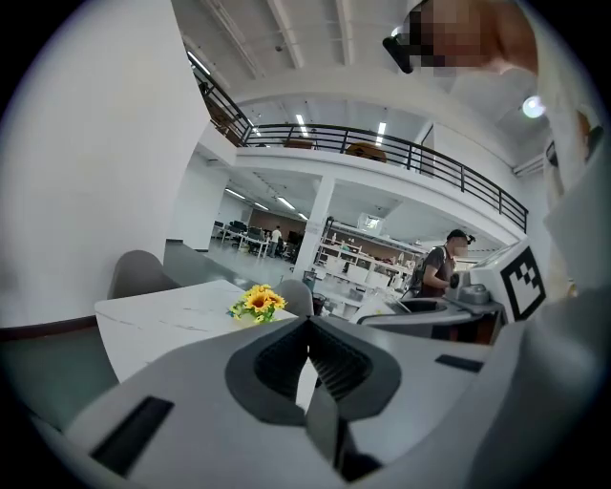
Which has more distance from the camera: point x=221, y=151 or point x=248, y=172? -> Point x=248, y=172.
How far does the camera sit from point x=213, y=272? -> 2.62 m.
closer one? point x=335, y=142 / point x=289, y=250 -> Point x=335, y=142.
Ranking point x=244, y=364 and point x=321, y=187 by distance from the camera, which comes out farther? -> Point x=321, y=187.
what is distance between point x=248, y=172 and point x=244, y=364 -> 4.31 m.
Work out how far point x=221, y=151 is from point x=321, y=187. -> 2.35 m.
